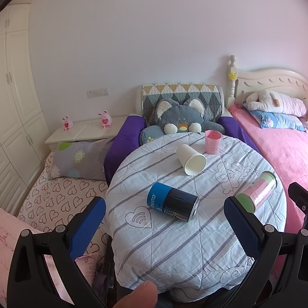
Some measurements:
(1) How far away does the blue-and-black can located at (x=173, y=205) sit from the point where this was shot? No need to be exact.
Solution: 31 cm
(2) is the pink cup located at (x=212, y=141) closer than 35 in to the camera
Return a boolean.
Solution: True
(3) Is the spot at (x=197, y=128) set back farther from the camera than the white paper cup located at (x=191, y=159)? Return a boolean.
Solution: True
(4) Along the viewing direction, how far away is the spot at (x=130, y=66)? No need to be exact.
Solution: 119 cm
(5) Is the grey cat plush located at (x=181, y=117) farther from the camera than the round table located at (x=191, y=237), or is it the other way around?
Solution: The grey cat plush
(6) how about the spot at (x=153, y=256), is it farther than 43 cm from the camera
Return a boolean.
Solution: False
